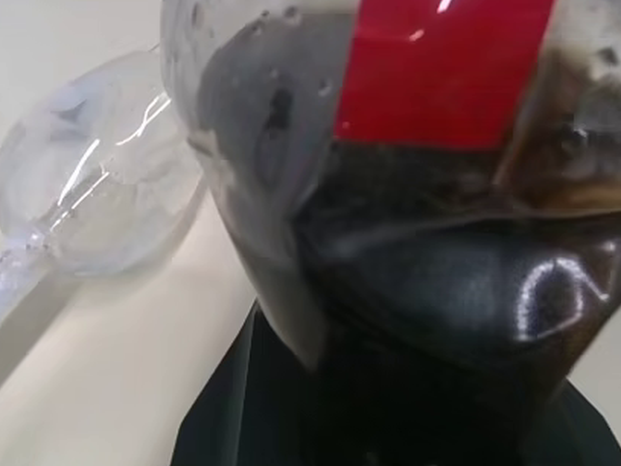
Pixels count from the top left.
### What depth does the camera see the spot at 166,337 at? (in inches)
8.6 inches.

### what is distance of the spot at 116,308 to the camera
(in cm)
22.8 centimeters.

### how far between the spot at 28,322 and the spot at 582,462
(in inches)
8.1 inches.

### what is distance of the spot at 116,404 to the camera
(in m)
0.196 meters.

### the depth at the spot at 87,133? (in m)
0.219 meters.

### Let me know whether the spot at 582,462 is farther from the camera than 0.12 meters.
No.

